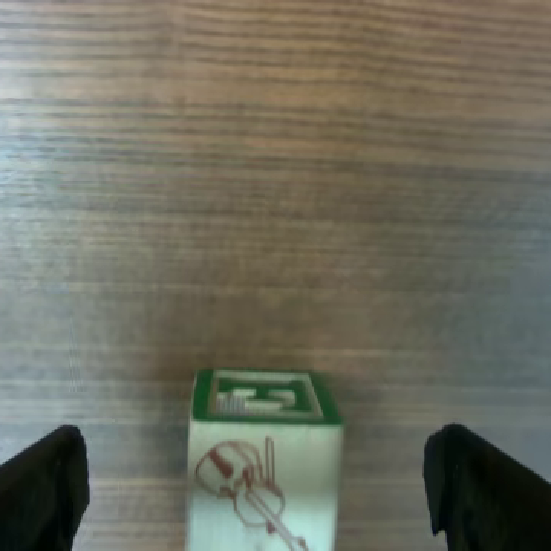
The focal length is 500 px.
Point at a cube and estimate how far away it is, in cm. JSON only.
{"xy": [267, 423], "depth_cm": 9.2}
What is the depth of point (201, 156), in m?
0.112
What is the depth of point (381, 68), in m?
0.112
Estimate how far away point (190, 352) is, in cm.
11.9
